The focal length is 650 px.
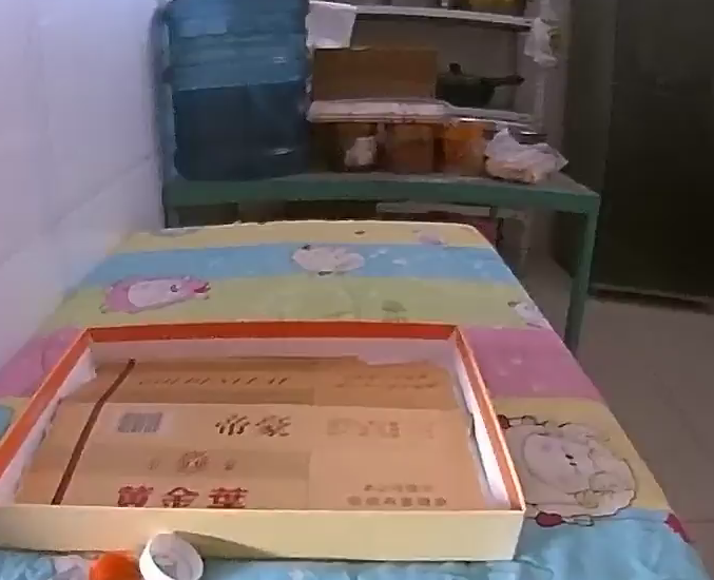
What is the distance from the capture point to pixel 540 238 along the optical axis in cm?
260.5

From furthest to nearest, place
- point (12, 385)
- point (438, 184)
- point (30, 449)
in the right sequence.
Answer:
1. point (438, 184)
2. point (12, 385)
3. point (30, 449)

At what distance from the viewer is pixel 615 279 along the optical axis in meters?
2.225

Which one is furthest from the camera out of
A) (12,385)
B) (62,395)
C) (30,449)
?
(12,385)

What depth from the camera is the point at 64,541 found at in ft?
0.985

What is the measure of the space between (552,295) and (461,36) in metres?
1.030

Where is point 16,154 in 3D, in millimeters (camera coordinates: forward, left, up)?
(588, 332, 157)

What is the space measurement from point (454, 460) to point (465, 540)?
90 millimetres

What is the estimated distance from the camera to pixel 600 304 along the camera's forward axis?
2173mm

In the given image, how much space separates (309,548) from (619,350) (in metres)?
1.740

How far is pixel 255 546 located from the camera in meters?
0.305

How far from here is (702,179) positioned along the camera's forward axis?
2.085m

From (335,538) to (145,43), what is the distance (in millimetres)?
998

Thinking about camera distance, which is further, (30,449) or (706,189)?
(706,189)

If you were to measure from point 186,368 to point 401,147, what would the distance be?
859 millimetres

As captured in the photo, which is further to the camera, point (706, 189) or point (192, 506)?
point (706, 189)

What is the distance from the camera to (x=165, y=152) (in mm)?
1199

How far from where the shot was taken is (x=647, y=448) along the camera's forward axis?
4.472ft

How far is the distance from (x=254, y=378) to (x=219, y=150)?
2.664 feet

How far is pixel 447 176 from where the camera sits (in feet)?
4.068

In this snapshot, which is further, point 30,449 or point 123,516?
point 30,449

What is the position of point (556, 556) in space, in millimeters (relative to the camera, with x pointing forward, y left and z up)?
(317, -110, -137)

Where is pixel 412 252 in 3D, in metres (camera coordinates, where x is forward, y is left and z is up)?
(0.816, -0.069, 0.048)
